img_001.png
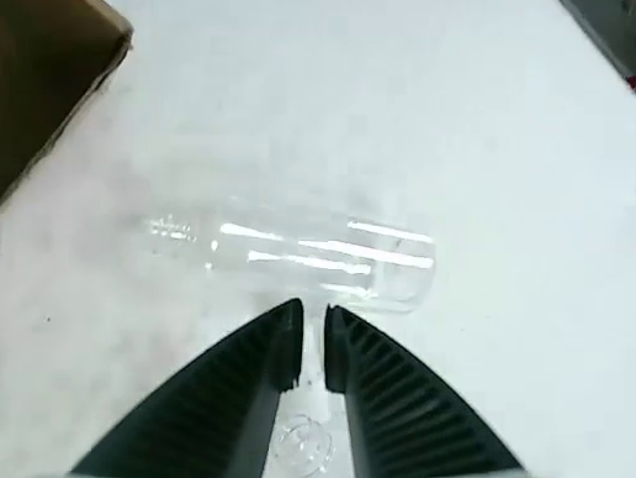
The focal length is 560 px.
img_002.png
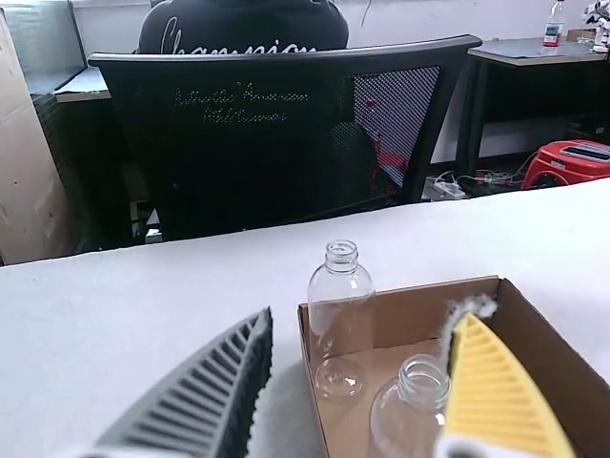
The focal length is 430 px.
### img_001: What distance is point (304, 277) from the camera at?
26.6 centimetres

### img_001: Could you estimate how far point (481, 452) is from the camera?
8.9 centimetres

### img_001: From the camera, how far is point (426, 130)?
31.0 centimetres

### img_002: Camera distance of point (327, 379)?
33.6 centimetres

